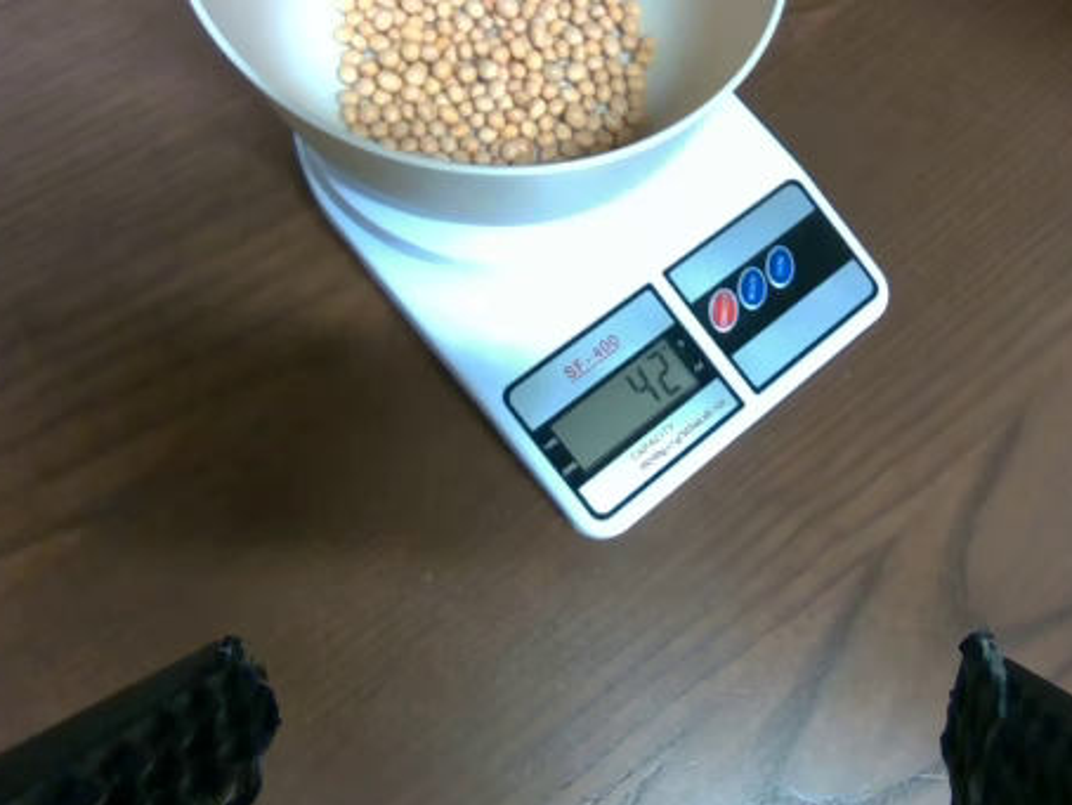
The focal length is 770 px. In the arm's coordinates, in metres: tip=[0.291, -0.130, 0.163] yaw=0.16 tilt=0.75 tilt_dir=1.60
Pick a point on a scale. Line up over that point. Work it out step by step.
Scale: pixel (657, 388)
Where the gripper would land: (550, 664)
Offset right in the image: about 0.033 m
Offset up in the image: about 0.094 m
Image right, in the arm's axes = (cos(yaw), sin(yaw)) = (cos(0.16), sin(0.16)) = (0.987, 0.159)
Image up, in the arm's axes = (-sin(yaw), cos(yaw)) = (-0.159, 0.987)
Move = offset right * image right + offset up * image up = 0.033 * (0.987, 0.159) + 0.094 * (-0.159, 0.987) = (0.018, 0.098) m
Target = tip + move = (0.291, -0.130) + (0.018, 0.098) = (0.309, -0.032) m
Length of the move = sqrt(0.018^2 + 0.098^2) = 0.100 m
Lined up already (within 0.02 m)? 0.100 >= 0.02, so no
